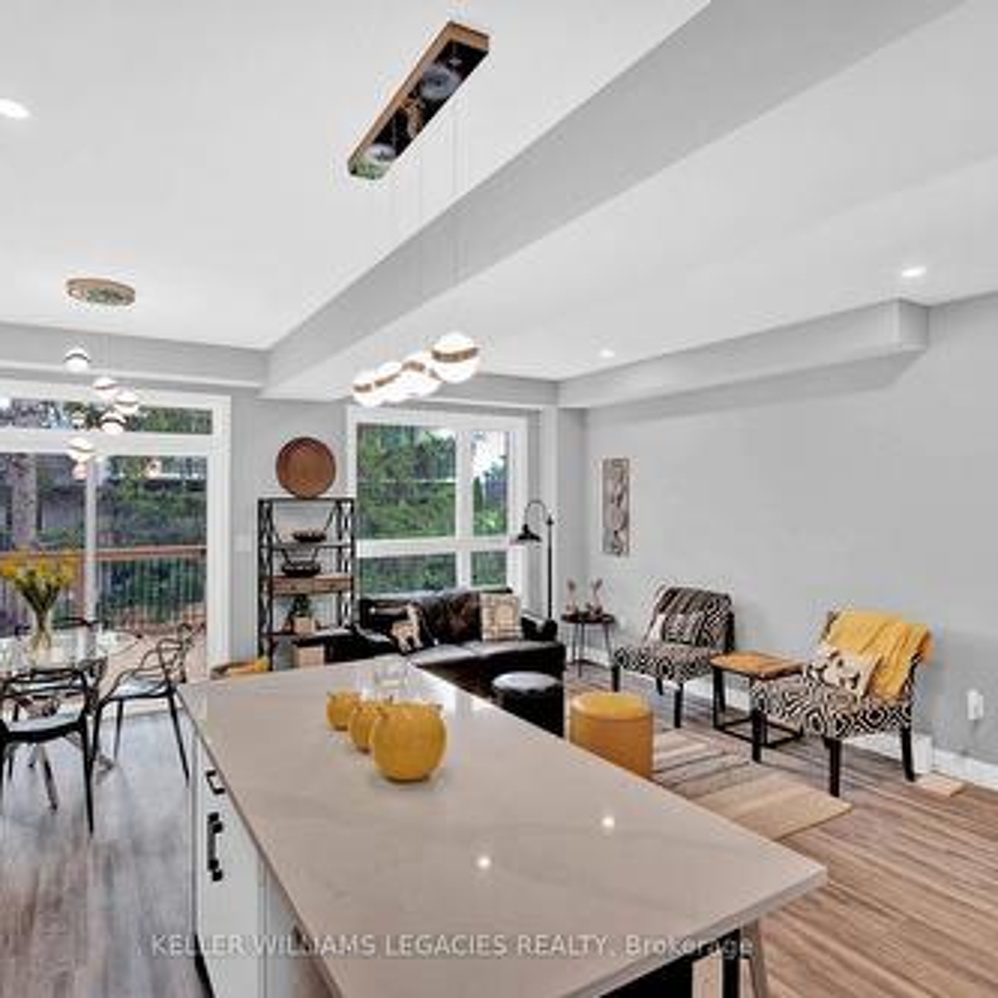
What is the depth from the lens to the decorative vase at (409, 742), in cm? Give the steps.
Opposite edges: (409, 701), (409, 783)
Real size across the line of sight ≈ 18.7 cm
Size in pixels = 783 - 701 = 82 px
Focal length ≈ 680 px
Distance = focal length * real size / size in pixels = 680 * 18.7 / 82 = 155.1 cm
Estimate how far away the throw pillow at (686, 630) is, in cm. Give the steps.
Opposite edges: (664, 628), (701, 628)
Real size across the line of sight ≈ 28.8 cm
Size in pixels = 701 - 664 = 37 px
Distance = focal length * real size / size in pixels = 680 * 28.8 / 37 = 529.3 cm
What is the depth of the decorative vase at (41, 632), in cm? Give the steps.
Opposite edges: (42, 609), (41, 656)
Real size across the line of sight ≈ 25.2 cm
Size in pixels = sqrt((42 - 41)^2 + (656 - 609)^2) = 47 px
Distance = focal length * real size / size in pixels = 680 * 25.2 / 47 = 364.6 cm
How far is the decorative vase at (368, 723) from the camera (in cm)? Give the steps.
Opposite edges: (372, 700), (356, 750)
Real size across the line of sight ≈ 13.4 cm
Size in pixels = sqrt((372 - 356)^2 + (750 - 700)^2) = 52 px
Distance = focal length * real size / size in pixels = 680 * 13.4 / 52 = 175.2 cm
